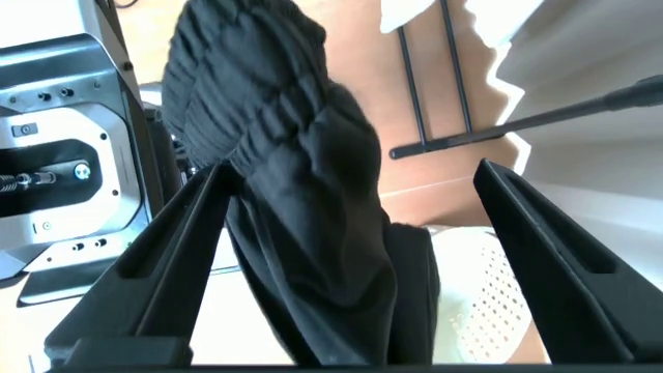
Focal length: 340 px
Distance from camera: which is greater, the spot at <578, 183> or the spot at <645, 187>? The spot at <578, 183>
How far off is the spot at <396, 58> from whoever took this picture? About 1.140 metres
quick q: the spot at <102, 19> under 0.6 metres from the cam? Yep
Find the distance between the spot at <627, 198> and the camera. About 0.723 metres
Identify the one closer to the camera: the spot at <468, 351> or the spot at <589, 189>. The spot at <589, 189>
